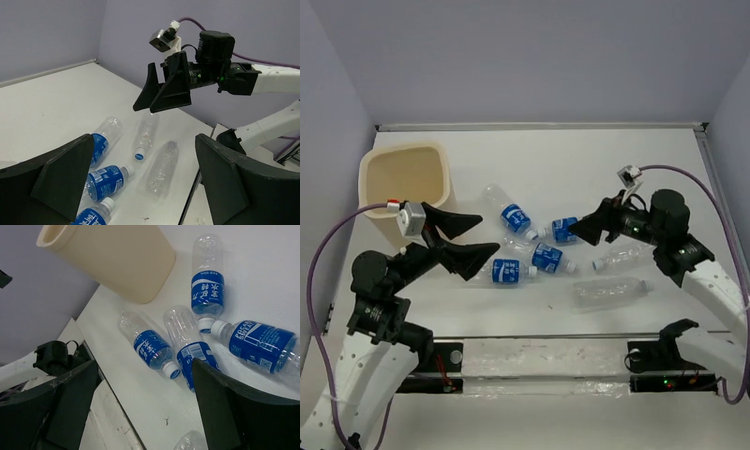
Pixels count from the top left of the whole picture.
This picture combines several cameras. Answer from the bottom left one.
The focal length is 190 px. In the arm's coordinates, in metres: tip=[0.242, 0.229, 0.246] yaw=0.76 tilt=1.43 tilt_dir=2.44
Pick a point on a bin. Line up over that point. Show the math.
Bin: pixel (112, 257)
Where the gripper would land: (228, 403)
Error right in the picture ~ -0.125 m
Error up in the picture ~ 0.280 m
Picture right, in the arm's axes = (cos(yaw), sin(yaw)) = (cos(0.76), sin(0.76)) = (0.725, 0.689)
Picture up, in the arm's axes = (-sin(yaw), cos(yaw)) = (-0.689, 0.725)
Move = error right * picture right + error up * picture up = -0.125 * (0.725, 0.689) + 0.280 * (-0.689, 0.725) = (-0.284, 0.117) m
Goal = tip + move = (0.242, 0.229) + (-0.284, 0.117) = (-0.042, 0.346) m
Length of the move = sqrt((-0.284)**2 + 0.117**2) = 0.307 m
Lined up to begin with (within 0.02 m)? 0.307 >= 0.02, so no
